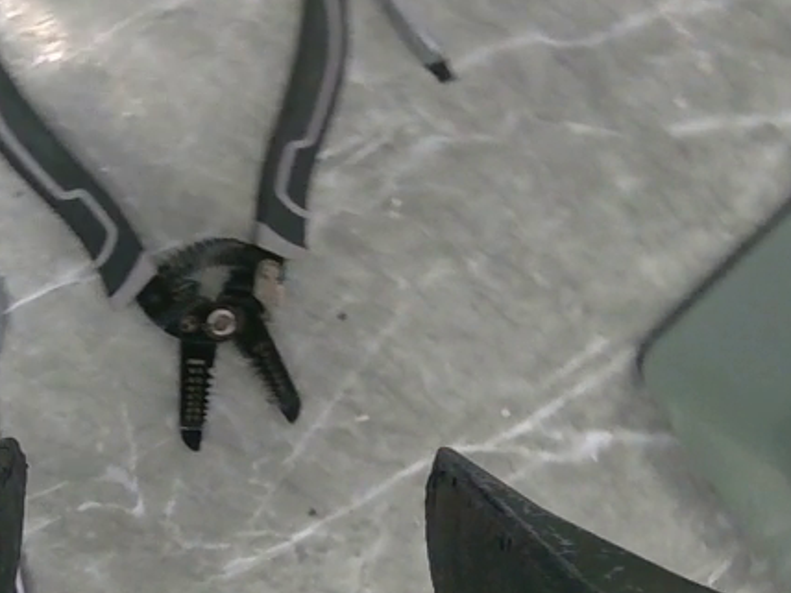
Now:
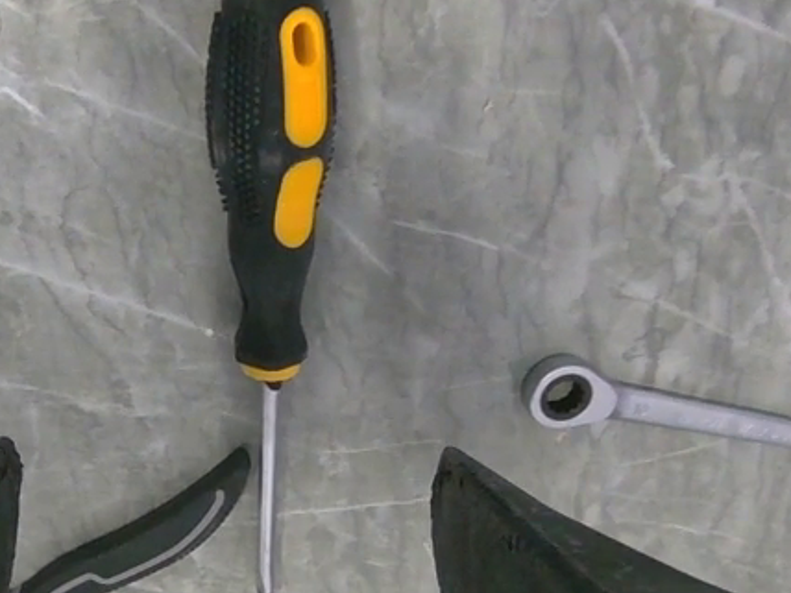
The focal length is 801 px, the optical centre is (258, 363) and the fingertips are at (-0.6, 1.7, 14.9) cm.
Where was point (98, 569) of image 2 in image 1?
[293, 133]
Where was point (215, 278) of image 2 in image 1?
out of view
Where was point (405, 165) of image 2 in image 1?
out of view
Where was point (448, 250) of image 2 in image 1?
out of view
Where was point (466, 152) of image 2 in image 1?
out of view
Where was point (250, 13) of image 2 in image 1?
out of view
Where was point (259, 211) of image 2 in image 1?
out of view
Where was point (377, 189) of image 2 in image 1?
out of view
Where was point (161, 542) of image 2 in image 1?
[313, 74]
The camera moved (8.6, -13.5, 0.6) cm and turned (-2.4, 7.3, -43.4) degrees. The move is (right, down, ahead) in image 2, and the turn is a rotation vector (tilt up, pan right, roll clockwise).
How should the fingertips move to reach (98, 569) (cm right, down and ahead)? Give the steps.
Same point in image 1: (293, 133)
Lens distortion: small
Without the rotation = (293, 133) rotated by (2.4, -7.3, 43.4) degrees = (361, 153)
Parallax in y = 153 − 569 = -416 px
Pixels from centre = 153 − 363 = -210 px
Depth = (focal length × move down − pixels from centre × move ahead) / parallax = (801 × (-13.5) − (-210) × 0.6) / (-416) = (-10813.5 − (-126)) / (-416) = -10687.5 / (-416) = 25.7 cm
Right of the camera = (x − centre x) × depth / focal length = (98 − 258) × 25.7 / 801 = -5.1 cm
Down from the camera = (y − centre y) × depth / focal length = (569 − 363) × 25.7 / 801 = 6.6 cm
Offset = (right, down, depth) − fingertips = (-5.1, 6.6, 25.7) − (-0.6, 1.7, 14.9) = (-4.5, 4.9, 10.8) cm
Between the fingers? no
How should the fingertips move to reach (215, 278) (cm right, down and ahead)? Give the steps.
Same point in image 1: out of view, so can't triangulate
Depth by eye ≈ 22.4 cm
Right of the camera = (x − centre x) × depth / focal length = (215 − 258) × 22.4 / 801 = -1.2 cm
Down from the camera = (y − centre y) × depth / focal length = (278 − 363) × 22.4 / 801 = -2.4 cm
Offset = (right, down, depth) − fingertips = (-1.2, -2.4, 22.4) − (-0.6, 1.7, 14.9) = (-0.6, -4.1, 7.5) cm
Between the fingers? no
